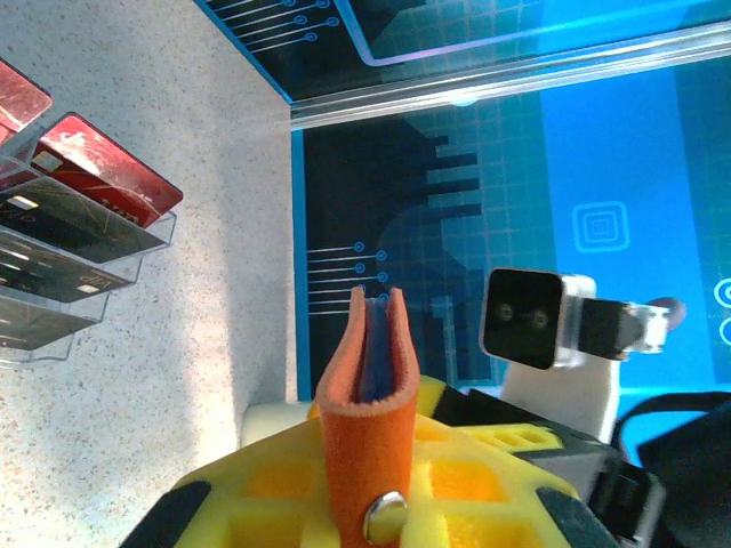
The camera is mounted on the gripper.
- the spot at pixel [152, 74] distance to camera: 17 in
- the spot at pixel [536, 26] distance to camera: 25 in
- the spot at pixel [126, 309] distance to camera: 15 in
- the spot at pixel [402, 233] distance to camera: 30 in
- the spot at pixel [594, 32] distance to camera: 25 in
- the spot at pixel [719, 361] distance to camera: 24 in
